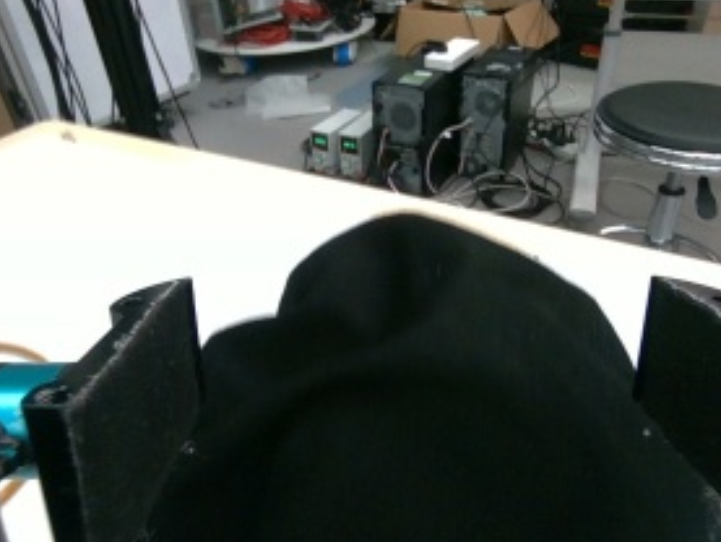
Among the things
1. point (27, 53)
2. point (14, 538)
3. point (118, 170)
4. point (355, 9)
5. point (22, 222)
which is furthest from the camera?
point (355, 9)

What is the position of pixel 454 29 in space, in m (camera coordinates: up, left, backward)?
(1.065, -0.414, -2.512)

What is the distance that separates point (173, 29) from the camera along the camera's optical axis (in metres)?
2.525

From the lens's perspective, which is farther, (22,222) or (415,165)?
(415,165)

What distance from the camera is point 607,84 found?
1.626 metres

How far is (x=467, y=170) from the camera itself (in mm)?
1814

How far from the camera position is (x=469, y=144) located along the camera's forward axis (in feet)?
5.788

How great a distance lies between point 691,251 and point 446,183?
0.713m

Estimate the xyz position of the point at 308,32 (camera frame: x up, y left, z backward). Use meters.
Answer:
(1.212, 0.265, -2.887)

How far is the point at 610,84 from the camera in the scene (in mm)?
1628

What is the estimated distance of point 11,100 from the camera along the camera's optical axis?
6.251 ft

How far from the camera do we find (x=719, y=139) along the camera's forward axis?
0.889 metres

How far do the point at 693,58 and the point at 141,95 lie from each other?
1489mm

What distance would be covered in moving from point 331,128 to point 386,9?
166.5 cm

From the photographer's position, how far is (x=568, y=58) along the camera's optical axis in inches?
106.28

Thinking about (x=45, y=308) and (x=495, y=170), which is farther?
(x=495, y=170)

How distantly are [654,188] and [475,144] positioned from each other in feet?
1.872

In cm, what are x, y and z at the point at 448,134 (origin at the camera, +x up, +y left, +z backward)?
(40.3, -26.1, -167.8)

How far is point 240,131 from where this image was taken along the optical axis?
2338 millimetres

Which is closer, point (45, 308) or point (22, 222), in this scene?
point (45, 308)

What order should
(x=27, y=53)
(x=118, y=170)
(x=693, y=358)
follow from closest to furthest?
(x=693, y=358) < (x=118, y=170) < (x=27, y=53)

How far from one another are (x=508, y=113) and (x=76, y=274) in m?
1.498

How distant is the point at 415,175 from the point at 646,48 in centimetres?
72.5
